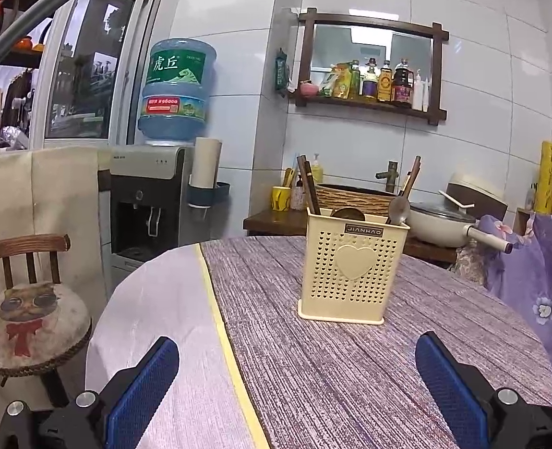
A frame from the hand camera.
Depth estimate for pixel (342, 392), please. ~26.1 cm.
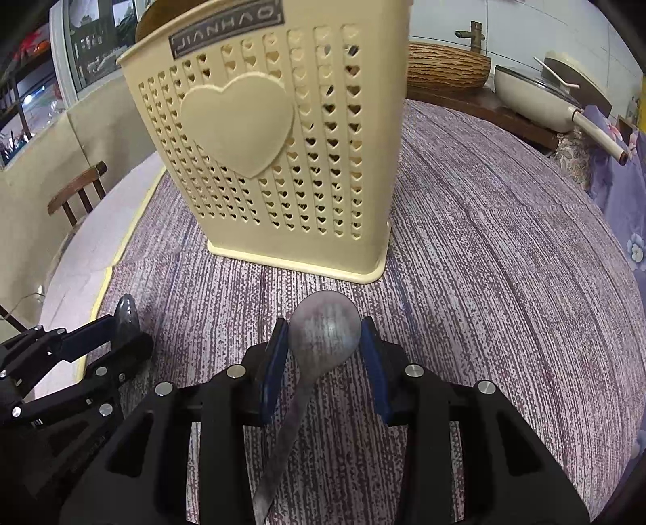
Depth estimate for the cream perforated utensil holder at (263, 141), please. ~9.1 cm.
